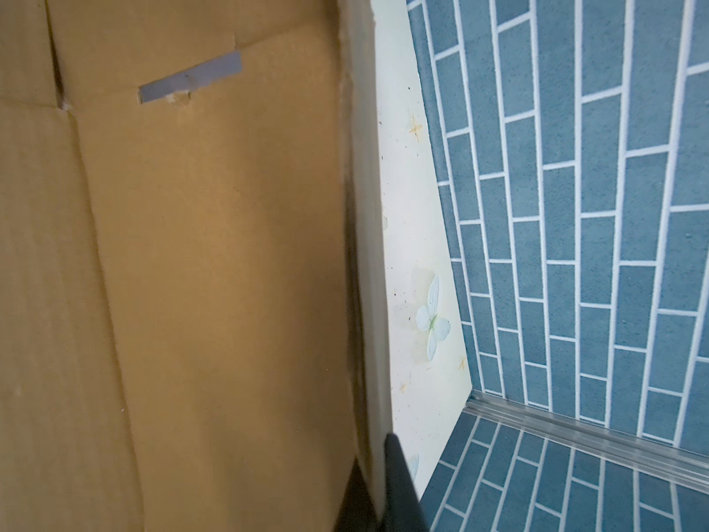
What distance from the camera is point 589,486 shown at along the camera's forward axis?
42.9 centimetres

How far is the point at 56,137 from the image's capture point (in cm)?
15.3

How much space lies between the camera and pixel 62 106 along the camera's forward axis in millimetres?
157

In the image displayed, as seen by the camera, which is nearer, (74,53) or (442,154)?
(74,53)

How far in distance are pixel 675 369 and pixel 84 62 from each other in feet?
2.083

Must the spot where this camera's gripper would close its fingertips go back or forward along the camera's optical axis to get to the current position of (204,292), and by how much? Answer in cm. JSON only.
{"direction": "forward", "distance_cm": 4.2}

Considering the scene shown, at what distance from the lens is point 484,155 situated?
0.415 metres

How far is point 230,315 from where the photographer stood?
0.129 metres

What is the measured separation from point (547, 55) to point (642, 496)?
58.1 cm

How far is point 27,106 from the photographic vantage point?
14.7 cm

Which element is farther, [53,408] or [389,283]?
[389,283]

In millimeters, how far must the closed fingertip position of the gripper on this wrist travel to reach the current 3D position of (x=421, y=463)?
413

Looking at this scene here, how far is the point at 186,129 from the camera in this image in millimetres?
126

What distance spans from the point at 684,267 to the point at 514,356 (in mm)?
266

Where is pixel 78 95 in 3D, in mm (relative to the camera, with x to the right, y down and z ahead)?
(-128, -74, 154)

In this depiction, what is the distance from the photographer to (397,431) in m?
0.375

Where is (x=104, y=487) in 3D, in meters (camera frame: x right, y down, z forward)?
(-0.132, 0.111, 0.165)

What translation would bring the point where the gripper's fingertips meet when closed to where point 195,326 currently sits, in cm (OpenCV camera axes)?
(-7.7, -2.8, 4.9)

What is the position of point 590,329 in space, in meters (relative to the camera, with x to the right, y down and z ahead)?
(0.350, 0.088, 0.417)

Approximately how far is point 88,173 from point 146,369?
96 millimetres

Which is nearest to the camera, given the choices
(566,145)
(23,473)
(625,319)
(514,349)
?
(23,473)

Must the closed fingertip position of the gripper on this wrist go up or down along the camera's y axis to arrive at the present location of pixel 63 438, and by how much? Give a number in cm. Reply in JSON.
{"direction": "down", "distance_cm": 2.4}

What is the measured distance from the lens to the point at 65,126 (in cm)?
15.6

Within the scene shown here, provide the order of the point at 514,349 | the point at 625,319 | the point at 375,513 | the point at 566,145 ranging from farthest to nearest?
the point at 514,349 → the point at 625,319 → the point at 566,145 → the point at 375,513

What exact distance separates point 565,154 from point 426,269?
21.5 centimetres

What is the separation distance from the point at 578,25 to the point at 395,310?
344 mm

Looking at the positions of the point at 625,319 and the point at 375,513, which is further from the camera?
the point at 625,319
